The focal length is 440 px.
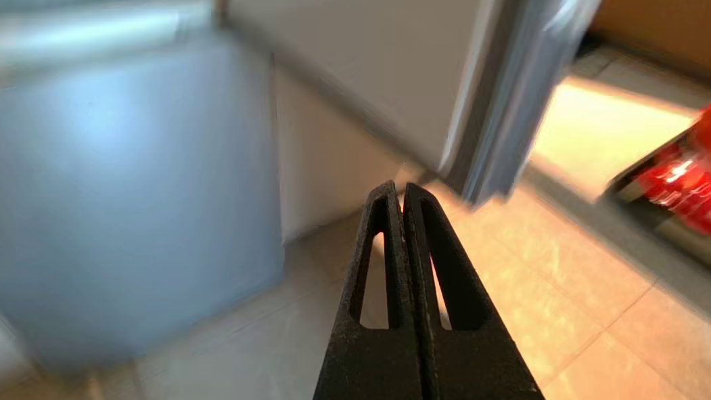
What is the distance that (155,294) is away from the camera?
109.1cm

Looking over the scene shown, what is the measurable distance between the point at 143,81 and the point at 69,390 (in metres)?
0.856

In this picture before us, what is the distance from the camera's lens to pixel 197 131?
894 mm

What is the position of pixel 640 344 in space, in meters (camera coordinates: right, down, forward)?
(0.916, 0.464, 1.370)

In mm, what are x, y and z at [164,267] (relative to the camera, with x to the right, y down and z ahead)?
(-459, 162, 1056)

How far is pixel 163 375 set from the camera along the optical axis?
3.821ft

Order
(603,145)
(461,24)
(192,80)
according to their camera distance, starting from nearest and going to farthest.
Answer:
(461,24) < (603,145) < (192,80)

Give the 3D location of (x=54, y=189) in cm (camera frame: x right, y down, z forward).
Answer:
(-53.5, -1.9, 78.7)

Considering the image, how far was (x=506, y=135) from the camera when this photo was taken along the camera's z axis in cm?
44.5

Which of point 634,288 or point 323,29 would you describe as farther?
point 634,288

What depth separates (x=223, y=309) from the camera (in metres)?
1.298

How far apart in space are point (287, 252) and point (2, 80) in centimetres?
94.6

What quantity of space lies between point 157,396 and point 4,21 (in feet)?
2.946

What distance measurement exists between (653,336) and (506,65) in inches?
56.38

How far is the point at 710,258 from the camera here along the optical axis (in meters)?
0.404

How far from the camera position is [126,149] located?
0.824m

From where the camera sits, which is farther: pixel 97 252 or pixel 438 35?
pixel 97 252

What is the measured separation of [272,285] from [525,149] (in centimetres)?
105.3

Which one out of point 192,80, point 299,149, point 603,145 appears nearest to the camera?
point 603,145

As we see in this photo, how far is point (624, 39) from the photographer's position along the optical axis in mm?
730

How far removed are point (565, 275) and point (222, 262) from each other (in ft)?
3.789

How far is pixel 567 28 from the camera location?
0.383 m

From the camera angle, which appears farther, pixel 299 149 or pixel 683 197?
pixel 299 149
